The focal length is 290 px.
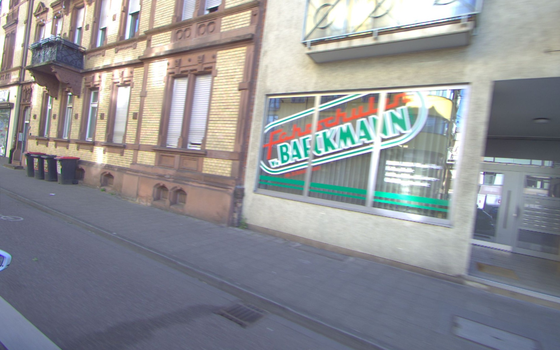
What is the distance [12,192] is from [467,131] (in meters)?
12.1

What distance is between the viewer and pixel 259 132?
23.1 feet

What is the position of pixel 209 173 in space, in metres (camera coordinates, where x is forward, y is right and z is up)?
(7.69, -1.92, 0.23)

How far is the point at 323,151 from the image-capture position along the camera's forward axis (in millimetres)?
6201

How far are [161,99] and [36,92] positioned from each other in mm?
11030

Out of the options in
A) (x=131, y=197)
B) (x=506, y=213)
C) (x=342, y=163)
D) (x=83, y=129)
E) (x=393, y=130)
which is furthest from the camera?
(x=83, y=129)

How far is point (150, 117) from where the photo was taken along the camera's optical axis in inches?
365

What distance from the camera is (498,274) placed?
5.01m

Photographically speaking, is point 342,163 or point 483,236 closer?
point 342,163

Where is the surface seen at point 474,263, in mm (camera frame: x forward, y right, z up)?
(5651, 3805, -1530)

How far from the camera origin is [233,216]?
7129 mm

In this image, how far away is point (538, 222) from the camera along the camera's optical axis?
295 inches

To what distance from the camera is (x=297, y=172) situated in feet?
21.4

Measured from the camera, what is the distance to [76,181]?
1170 centimetres

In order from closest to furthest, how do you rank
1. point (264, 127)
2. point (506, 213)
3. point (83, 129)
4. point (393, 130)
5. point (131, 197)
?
point (393, 130) < point (264, 127) < point (506, 213) < point (131, 197) < point (83, 129)

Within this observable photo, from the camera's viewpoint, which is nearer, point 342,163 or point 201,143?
point 342,163

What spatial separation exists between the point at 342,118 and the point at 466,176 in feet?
8.82

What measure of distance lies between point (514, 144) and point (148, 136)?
35.3ft

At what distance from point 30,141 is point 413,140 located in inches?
726

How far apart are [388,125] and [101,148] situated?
34.9ft

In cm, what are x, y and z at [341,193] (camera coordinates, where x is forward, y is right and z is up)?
(629, 133, -22)

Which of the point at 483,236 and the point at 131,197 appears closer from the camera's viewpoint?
the point at 483,236

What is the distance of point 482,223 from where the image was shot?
8139 mm
